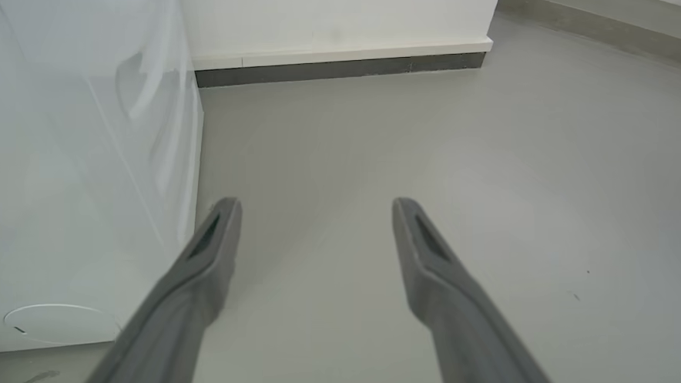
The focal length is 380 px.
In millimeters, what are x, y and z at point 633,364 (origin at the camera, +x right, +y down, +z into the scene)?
(376, 223, 505)

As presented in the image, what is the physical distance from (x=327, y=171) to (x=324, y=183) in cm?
3.3

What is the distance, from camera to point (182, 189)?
1.719ft

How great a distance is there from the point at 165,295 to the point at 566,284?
2.074 ft

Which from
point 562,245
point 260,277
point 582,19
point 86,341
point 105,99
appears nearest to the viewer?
point 105,99

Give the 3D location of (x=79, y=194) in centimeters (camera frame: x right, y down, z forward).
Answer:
(-18.6, 0.2, 25.6)

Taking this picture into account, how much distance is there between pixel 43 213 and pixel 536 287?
23.72 inches

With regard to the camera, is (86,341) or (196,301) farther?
(86,341)

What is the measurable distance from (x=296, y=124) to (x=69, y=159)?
58.9cm

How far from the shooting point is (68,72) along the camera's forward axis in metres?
0.224

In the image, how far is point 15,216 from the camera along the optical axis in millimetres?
258

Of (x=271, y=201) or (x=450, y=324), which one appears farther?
(x=271, y=201)

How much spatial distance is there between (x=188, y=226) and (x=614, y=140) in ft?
2.770

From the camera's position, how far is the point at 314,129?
0.795 meters

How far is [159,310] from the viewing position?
7.2cm

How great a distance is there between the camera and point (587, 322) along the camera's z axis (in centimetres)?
54.0

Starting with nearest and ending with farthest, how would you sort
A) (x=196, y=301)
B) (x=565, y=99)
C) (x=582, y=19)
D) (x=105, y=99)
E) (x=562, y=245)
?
(x=196, y=301) → (x=105, y=99) → (x=562, y=245) → (x=565, y=99) → (x=582, y=19)

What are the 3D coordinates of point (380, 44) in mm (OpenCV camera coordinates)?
(92, -341, 886)

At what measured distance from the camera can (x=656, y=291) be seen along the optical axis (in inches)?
22.82

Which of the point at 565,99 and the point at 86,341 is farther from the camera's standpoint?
the point at 565,99

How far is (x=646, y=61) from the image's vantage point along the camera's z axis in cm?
105.5

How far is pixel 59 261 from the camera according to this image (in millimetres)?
307

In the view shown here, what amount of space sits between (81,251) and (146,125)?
0.479 feet
